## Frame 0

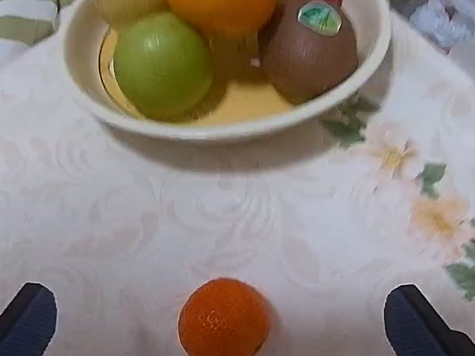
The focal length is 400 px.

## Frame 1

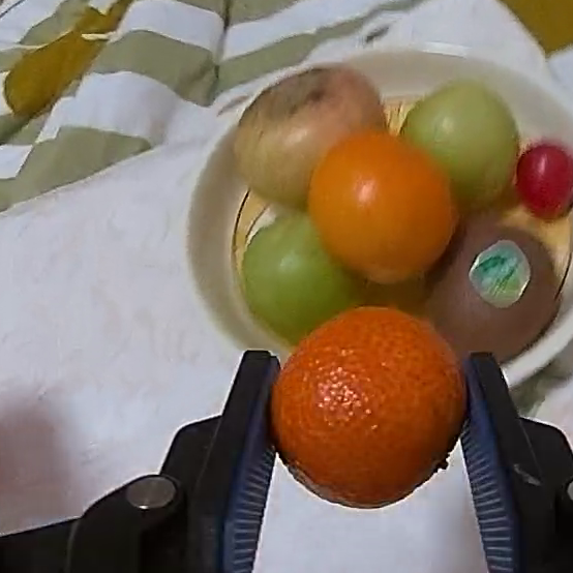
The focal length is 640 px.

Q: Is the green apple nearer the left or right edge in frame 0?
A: left
